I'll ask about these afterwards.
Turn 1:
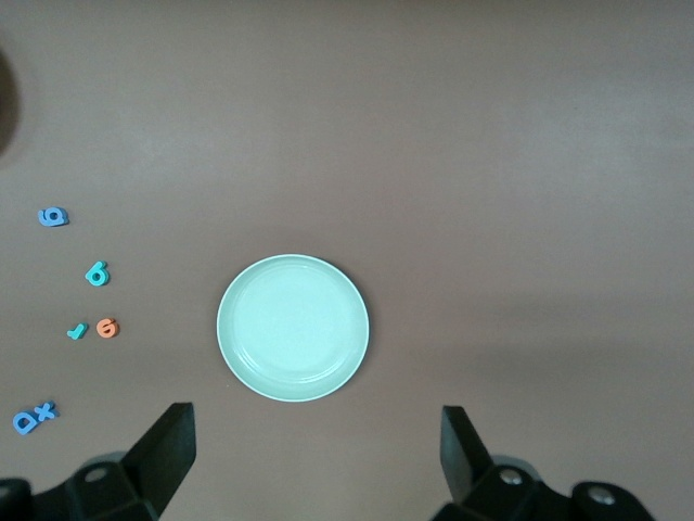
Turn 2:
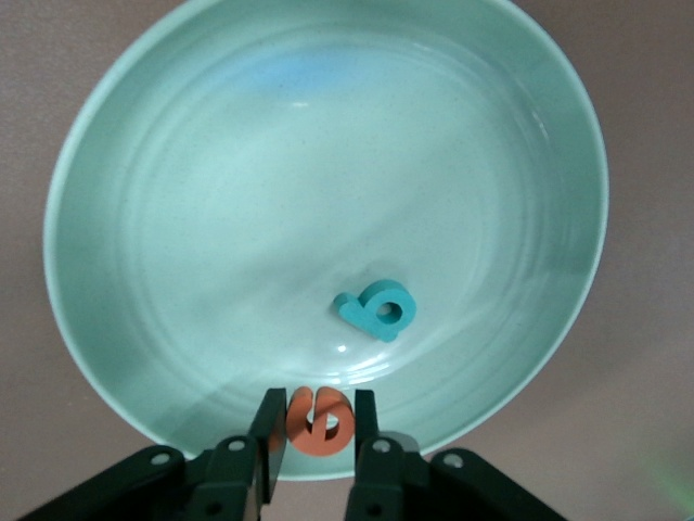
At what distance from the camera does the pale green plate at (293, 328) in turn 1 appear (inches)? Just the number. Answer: 22.3
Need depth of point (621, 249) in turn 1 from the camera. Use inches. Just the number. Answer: 21.4
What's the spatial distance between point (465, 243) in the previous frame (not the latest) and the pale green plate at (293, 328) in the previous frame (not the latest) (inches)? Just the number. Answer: 10.0
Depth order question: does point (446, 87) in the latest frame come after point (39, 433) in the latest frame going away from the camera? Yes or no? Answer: no
